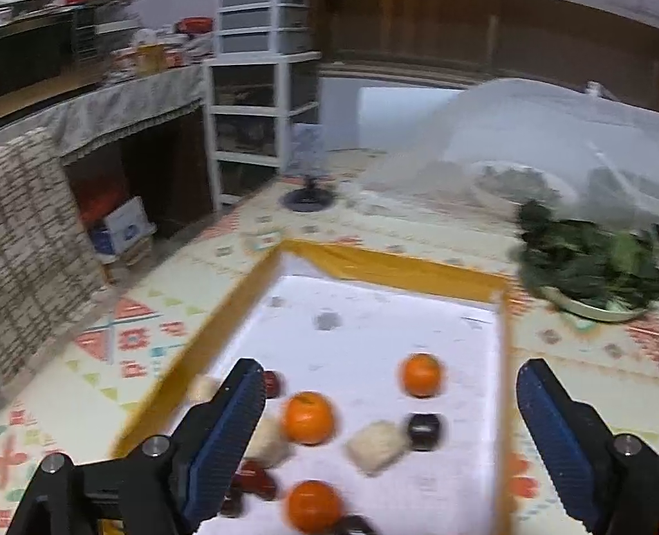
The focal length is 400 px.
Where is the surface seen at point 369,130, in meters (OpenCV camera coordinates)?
(0.099, -0.359, 0.994)

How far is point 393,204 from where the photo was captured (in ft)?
1.758

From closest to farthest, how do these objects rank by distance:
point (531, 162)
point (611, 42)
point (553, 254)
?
point (553, 254)
point (531, 162)
point (611, 42)

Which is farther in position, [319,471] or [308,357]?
[308,357]

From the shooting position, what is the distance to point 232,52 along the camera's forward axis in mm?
1372

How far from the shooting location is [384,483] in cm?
22.8

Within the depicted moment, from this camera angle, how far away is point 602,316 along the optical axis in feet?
1.094

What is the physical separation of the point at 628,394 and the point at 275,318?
0.332 meters

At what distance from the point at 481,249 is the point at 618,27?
1.350 metres

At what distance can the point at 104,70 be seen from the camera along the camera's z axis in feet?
3.713

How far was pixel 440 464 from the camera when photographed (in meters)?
0.236

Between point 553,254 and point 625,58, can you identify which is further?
point 625,58

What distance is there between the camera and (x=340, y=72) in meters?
1.504

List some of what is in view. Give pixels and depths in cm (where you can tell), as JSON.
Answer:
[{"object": "cushioned chair", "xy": [3, 246]}, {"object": "yellow-rimmed tray", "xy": [389, 260], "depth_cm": 37.9}, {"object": "mesh food cover", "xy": [556, 143]}]

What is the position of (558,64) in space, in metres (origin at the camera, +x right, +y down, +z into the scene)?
(0.857, -0.793, 1.190)

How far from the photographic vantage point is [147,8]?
4.881 feet

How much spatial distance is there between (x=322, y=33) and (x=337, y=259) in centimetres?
149.1

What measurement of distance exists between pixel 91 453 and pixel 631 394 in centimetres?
44.9
